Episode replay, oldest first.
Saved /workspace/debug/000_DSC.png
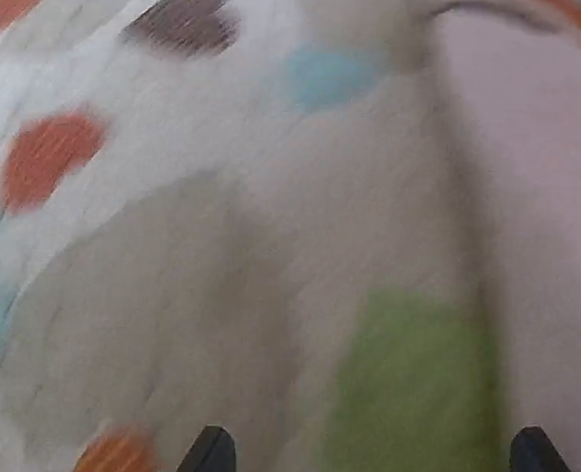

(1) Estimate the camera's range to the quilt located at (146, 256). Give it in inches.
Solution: 6.8
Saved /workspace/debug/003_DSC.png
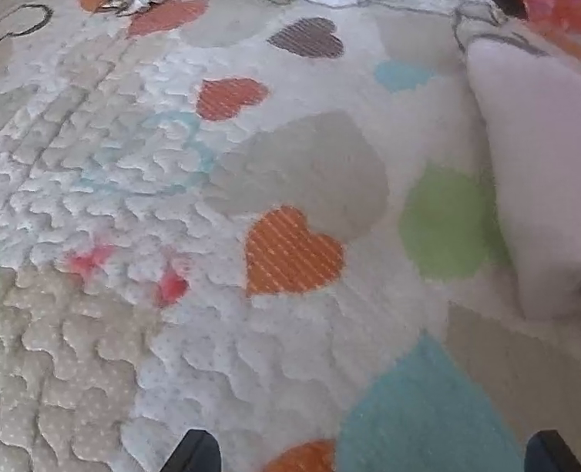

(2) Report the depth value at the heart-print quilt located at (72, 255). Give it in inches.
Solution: 9.7
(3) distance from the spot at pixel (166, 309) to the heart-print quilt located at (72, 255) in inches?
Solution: 2.8
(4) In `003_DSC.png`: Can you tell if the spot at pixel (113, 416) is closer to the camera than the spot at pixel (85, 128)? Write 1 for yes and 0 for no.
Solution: 1
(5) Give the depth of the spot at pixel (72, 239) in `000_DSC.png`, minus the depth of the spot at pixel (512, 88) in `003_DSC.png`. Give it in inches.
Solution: -5.6
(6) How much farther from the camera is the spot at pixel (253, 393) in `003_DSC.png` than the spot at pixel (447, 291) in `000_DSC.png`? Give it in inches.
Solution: 1.3
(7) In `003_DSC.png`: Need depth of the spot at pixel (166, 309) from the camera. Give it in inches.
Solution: 8.9
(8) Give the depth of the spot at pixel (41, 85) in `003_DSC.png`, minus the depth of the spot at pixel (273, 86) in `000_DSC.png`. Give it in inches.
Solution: 5.6
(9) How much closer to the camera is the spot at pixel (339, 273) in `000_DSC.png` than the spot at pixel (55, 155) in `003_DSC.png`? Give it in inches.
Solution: 5.7
